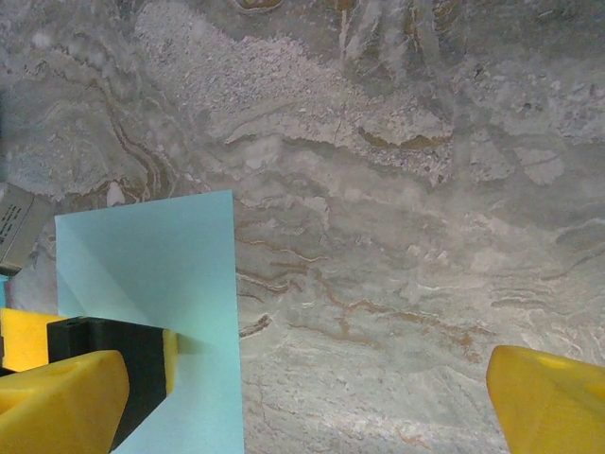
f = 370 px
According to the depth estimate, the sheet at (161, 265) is 23.6 centimetres from the camera.
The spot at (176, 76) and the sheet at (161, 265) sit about 12.0 centimetres from each other.
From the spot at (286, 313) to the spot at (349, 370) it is 4.1 centimetres.
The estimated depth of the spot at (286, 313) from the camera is 18.6 centimetres.
